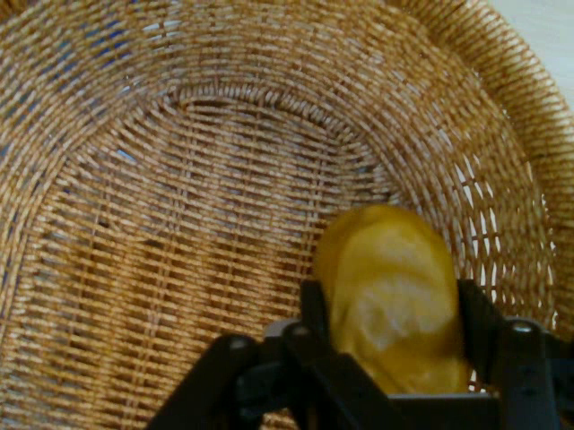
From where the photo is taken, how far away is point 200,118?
25.0 centimetres

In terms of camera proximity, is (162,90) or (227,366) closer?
(227,366)

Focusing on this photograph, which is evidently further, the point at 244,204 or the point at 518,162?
the point at 244,204

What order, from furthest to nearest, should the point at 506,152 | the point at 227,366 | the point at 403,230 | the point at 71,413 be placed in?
the point at 71,413 > the point at 506,152 > the point at 403,230 > the point at 227,366

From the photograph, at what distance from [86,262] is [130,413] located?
67mm

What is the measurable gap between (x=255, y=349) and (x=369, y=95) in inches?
5.72

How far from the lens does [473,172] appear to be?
0.22 m

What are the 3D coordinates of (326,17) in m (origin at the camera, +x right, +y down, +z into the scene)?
(0.016, -0.081, 0.223)

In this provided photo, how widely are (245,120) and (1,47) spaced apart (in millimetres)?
100

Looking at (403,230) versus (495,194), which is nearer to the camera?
(403,230)

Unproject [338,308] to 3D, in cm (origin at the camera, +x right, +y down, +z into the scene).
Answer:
(1.6, 3.0, 17.0)

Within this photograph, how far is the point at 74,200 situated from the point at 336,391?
180mm

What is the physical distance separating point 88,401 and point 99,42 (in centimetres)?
15.2

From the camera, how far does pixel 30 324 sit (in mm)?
237

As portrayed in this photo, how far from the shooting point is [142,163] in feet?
0.82

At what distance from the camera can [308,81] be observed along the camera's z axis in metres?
0.25

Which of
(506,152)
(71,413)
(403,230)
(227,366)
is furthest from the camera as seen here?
(71,413)

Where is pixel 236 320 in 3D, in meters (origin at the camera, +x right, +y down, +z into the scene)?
(-0.023, 0.047, 0.239)

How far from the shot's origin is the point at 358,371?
0.363 feet

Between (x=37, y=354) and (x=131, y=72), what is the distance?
0.13 meters

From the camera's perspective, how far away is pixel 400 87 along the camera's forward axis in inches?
9.06

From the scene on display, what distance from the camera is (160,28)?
0.763 ft

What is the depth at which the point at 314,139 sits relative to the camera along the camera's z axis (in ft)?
0.82
